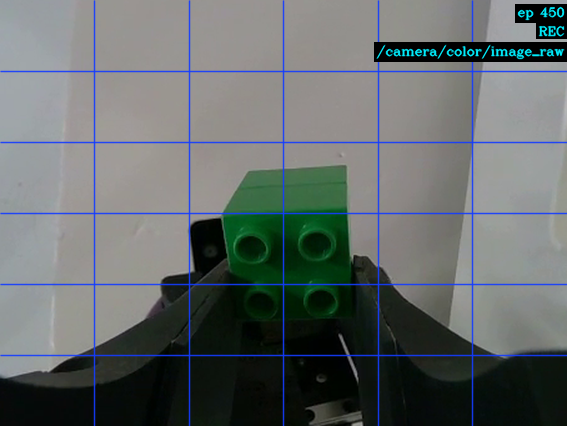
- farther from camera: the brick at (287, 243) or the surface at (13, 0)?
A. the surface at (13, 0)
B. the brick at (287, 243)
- A
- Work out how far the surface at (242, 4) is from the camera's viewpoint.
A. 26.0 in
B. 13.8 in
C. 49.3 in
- A
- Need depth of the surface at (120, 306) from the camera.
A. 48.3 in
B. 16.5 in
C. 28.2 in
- C
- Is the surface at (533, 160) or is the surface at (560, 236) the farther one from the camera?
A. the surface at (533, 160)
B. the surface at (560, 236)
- A
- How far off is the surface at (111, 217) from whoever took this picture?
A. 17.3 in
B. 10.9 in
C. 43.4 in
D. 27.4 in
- D
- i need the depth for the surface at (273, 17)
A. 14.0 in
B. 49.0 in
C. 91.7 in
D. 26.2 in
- D
